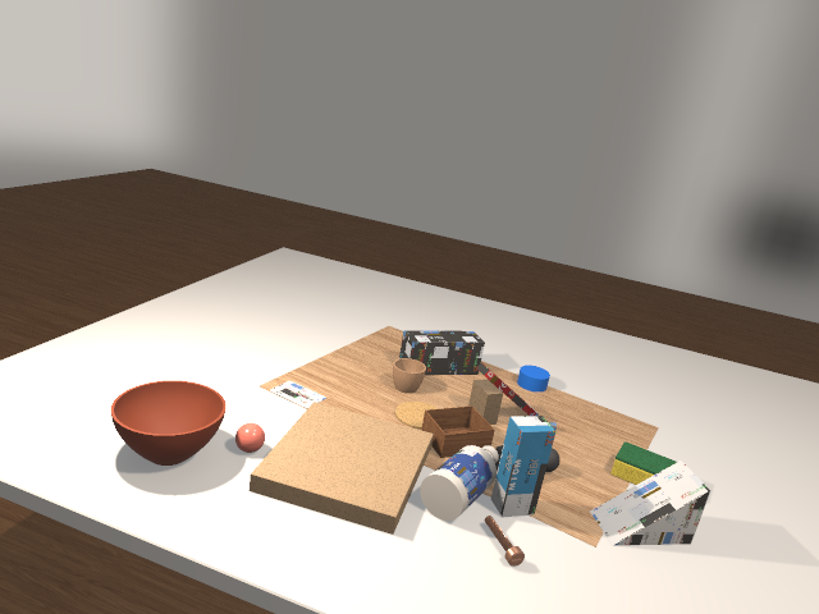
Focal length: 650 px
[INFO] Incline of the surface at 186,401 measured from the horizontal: 66 degrees
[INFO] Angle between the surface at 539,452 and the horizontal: 90 degrees
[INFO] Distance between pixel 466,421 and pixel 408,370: 17.6 cm
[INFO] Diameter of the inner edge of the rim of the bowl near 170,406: 14.1 cm
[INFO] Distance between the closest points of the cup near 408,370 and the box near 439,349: 2.1 cm
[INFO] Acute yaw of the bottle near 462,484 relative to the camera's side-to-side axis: 56 degrees
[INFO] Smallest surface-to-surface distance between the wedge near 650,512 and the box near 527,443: 9.0 cm
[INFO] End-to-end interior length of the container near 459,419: 8.6 cm
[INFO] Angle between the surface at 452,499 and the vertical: 0 degrees
